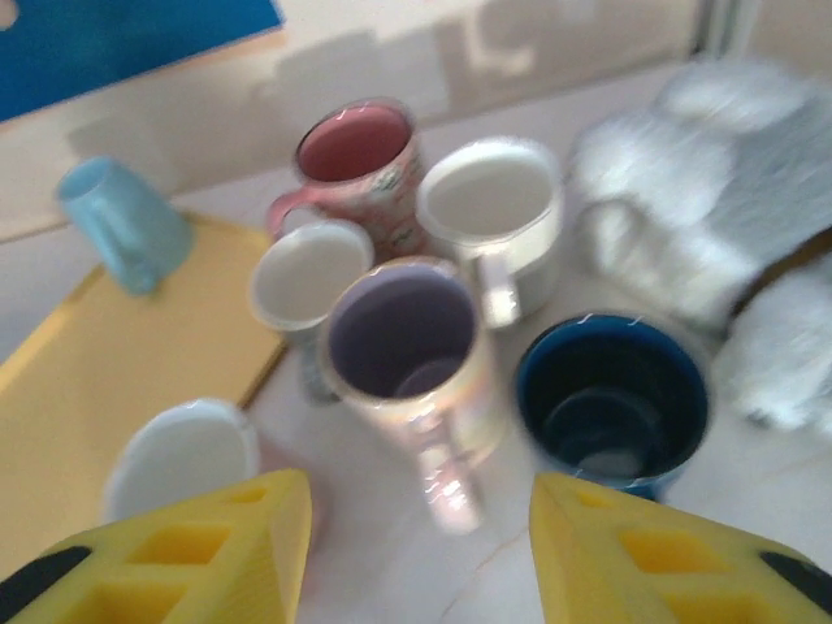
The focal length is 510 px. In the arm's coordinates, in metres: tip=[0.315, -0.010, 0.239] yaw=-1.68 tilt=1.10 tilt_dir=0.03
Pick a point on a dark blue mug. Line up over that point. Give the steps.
Dark blue mug: pixel (611, 404)
Going straight down, the gripper lands at: (523, 612)
Error right in the picture: about 0.066 m
Error up in the picture: about 0.108 m
Picture right, in the arm's axes = (cos(yaw), sin(yaw)) = (cos(-1.68), sin(-1.68)) = (-0.109, -0.994)
Picture up, in the arm's axes = (-sin(yaw), cos(yaw)) = (0.994, -0.109)
Move = error right * picture right + error up * picture up = 0.066 * (-0.109, -0.994) + 0.108 * (0.994, -0.109) = (0.100, -0.077) m
Goal = tip + move = (0.315, -0.010) + (0.100, -0.077) = (0.415, -0.087) m
Length of the move = sqrt(0.100^2 + (-0.077)^2) = 0.126 m
Lined up to begin with (within 0.02 m)? 0.126 >= 0.02, so no
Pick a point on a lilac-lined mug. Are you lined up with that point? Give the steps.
Lilac-lined mug: pixel (404, 338)
Going straight down, the gripper lands at: (523, 612)
Error right in the picture: about -0.055 m
Error up in the picture: about 0.150 m
Picture right, in the arm's axes = (cos(yaw), sin(yaw)) = (cos(-1.68), sin(-1.68)) = (-0.109, -0.994)
Picture up, in the arm's axes = (-sin(yaw), cos(yaw)) = (0.994, -0.109)
Move = error right * picture right + error up * picture up = -0.055 * (-0.109, -0.994) + 0.150 * (0.994, -0.109) = (0.155, 0.038) m
Goal = tip + move = (0.315, -0.010) + (0.155, 0.038) = (0.470, 0.028) m
Length of the move = sqrt(0.155^2 + 0.038^2) = 0.160 m
Lined up (within 0.02 m)? 0.160 >= 0.02, so no
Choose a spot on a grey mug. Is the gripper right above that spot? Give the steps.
Grey mug: pixel (310, 273)
Going straight down, the gripper lands at: (523, 612)
Error right in the picture: about -0.110 m
Error up in the picture: about 0.184 m
Picture right, in the arm's axes = (cos(yaw), sin(yaw)) = (cos(-1.68), sin(-1.68)) = (-0.109, -0.994)
Picture up, in the arm's axes = (-sin(yaw), cos(yaw)) = (0.994, -0.109)
Move = error right * picture right + error up * picture up = -0.110 * (-0.109, -0.994) + 0.184 * (0.994, -0.109) = (0.195, 0.089) m
Goal = tip + move = (0.315, -0.010) + (0.195, 0.089) = (0.510, 0.079) m
Length of the move = sqrt(0.195^2 + 0.089^2) = 0.214 m
Lined up (within 0.02 m)? 0.214 >= 0.02, so no
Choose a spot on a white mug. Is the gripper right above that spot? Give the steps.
White mug: pixel (488, 209)
Going straight down, the gripper lands at: (523, 612)
Error right in the picture: about 0.010 m (measured in the arm's xy plane; from this camera angle, the point appears left of the landing spot)
Error up in the picture: about 0.194 m
Picture right, in the arm's axes = (cos(yaw), sin(yaw)) = (cos(-1.68), sin(-1.68)) = (-0.109, -0.994)
Picture up, in the arm's axes = (-sin(yaw), cos(yaw)) = (0.994, -0.109)
Move = error right * picture right + error up * picture up = 0.010 * (-0.109, -0.994) + 0.194 * (0.994, -0.109) = (0.192, -0.031) m
Goal = tip + move = (0.315, -0.010) + (0.192, -0.031) = (0.507, -0.041) m
Length of the move = sqrt(0.192^2 + (-0.031)^2) = 0.194 m
Lined up (within 0.02 m)? 0.194 >= 0.02, so no
